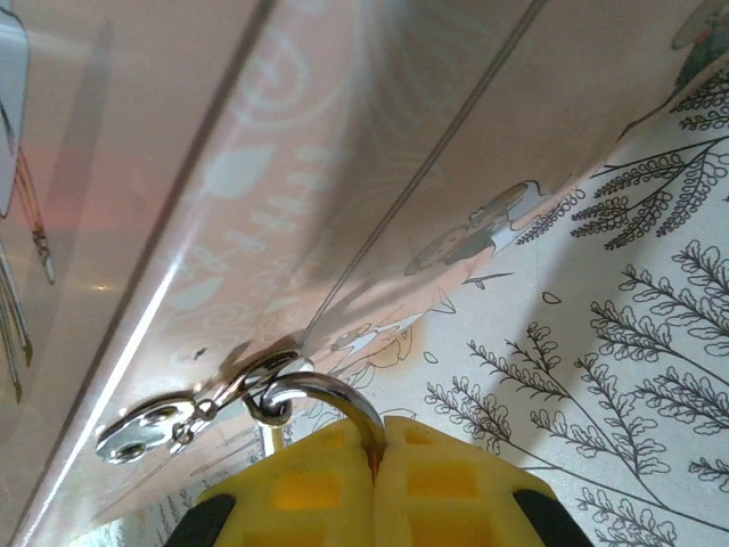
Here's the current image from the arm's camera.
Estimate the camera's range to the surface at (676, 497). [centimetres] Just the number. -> 8.8
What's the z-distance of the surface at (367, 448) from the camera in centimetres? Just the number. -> 7.7
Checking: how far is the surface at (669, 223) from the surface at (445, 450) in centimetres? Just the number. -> 6.0
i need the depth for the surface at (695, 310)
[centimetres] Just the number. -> 8.3
